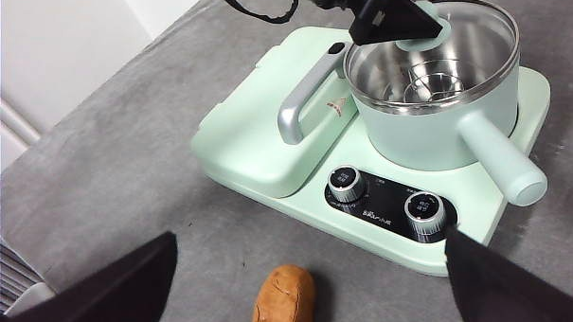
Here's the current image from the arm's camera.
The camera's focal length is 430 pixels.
- My fingers need to get to the potato. Left or right, up or down, forward or back, by how much each? (Unit: inches)
- To get to the potato: 1.0 inches to the left, 8.1 inches down and 7.6 inches forward.
- How far must I translate sideways so my jaws align with the knob @ x=346, y=181? (Unit: inches)
- Estimate: 1.3 inches to the right.
- How far must I push the gripper forward so the fingertips line up with the knob @ x=346, y=181? (Unit: inches)
- Around 10.5 inches to go.
